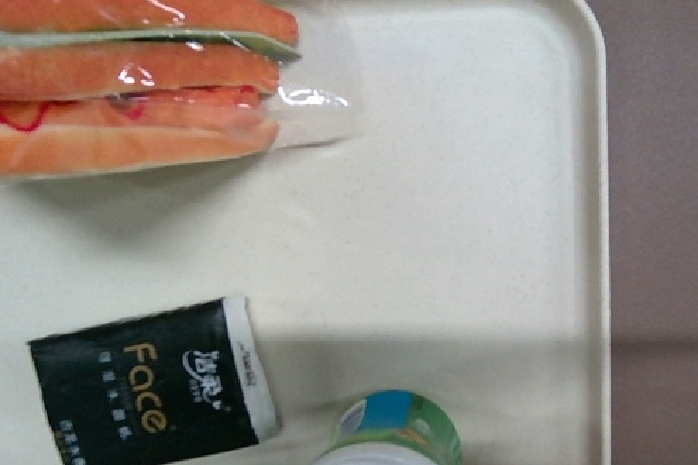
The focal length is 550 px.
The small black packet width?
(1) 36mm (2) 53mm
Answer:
(2)
